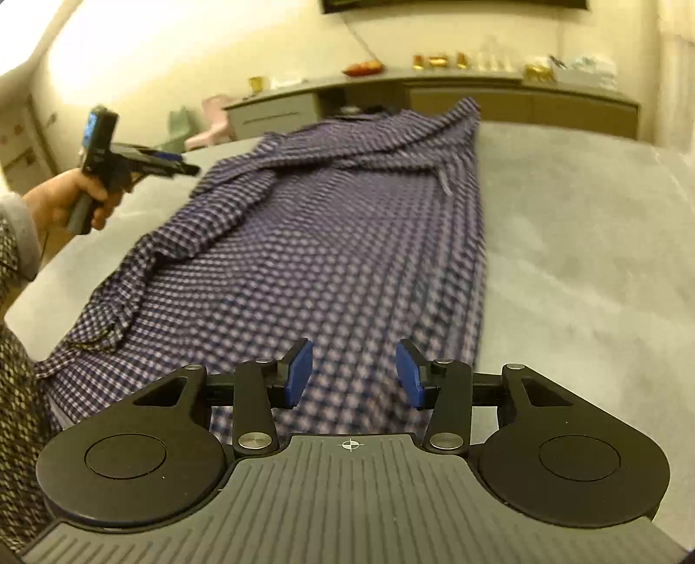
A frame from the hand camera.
Question: Can you tell me whether the long low grey sideboard seen at (478, 93) or the sleeve seen at (143, 260) is closer to the camera?
Answer: the sleeve

Question: Please determine how far apart the pink chair seen at (213, 126) and the long low grey sideboard seen at (478, 93) are.
Answer: 1768 millimetres

Question: Which is the more faraway one, pixel (224, 165) or the grey bed seen at (587, 260)?
Answer: pixel (224, 165)

Question: Is it the case that pixel (522, 111) lies farther from the camera than the pink chair seen at (213, 126)?
Answer: no

Question: What's the camera's distance to pixel (418, 105)?
Answer: 1290 millimetres

Question: Determine the distance from pixel (560, 245) to the grey bed seen at (587, 260).
Answer: 29 millimetres

